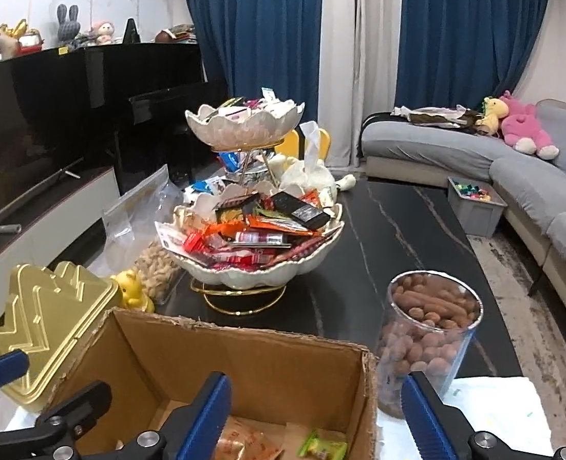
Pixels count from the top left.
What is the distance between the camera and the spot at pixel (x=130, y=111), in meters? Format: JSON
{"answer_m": 1.39}
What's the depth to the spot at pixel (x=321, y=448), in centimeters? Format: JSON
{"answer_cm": 25}
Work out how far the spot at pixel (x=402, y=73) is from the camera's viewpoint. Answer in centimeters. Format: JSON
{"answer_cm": 212}
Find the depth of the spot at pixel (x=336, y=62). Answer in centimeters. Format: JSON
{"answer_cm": 212}
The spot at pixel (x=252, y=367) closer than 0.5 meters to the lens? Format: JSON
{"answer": true}
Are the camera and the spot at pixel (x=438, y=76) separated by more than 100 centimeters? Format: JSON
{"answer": true}
